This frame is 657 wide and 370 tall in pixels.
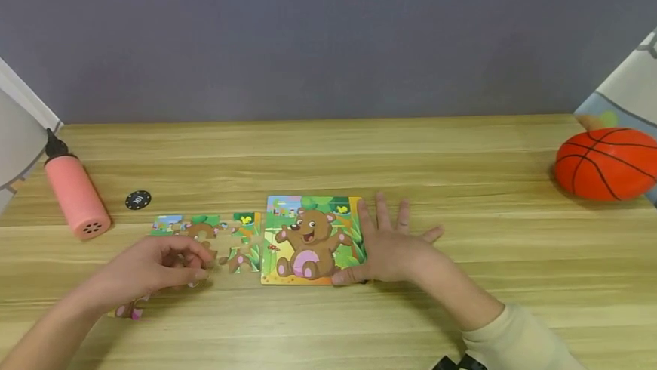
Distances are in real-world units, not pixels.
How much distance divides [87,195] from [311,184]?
33.3 centimetres

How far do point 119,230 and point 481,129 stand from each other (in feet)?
2.152

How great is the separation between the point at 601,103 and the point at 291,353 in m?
0.692

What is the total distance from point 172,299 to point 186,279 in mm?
58

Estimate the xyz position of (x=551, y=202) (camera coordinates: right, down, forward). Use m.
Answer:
(0.347, 0.028, 0.564)

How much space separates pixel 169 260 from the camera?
433mm

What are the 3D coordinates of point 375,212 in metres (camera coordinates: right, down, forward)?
(0.069, 0.044, 0.516)

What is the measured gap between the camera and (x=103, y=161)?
567mm

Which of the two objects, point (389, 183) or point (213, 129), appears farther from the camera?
point (213, 129)

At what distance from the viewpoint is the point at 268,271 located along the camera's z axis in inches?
18.17

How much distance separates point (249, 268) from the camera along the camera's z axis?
465mm

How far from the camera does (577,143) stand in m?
0.522

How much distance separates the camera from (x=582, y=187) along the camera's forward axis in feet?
1.718

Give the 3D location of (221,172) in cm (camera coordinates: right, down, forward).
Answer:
(-18.1, -2.4, 56.2)

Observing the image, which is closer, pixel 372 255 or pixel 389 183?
pixel 372 255

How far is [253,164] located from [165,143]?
180 millimetres

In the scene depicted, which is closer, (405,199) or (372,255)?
(372,255)

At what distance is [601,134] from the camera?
503 mm

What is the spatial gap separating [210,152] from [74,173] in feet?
0.680

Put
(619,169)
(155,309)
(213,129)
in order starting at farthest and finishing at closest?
(213,129) > (619,169) > (155,309)

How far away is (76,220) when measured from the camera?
44.9 centimetres

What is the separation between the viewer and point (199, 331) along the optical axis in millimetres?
415

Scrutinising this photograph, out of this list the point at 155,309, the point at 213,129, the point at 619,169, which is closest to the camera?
the point at 155,309
